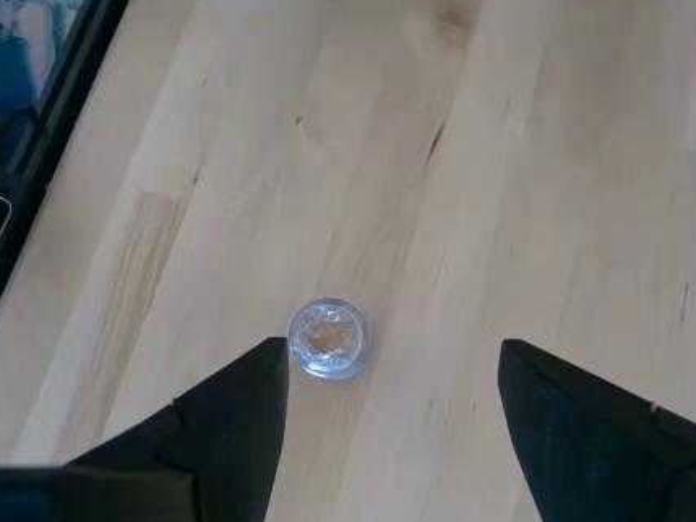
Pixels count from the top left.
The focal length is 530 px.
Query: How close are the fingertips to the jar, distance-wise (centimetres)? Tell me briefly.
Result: roughly 14.8 cm
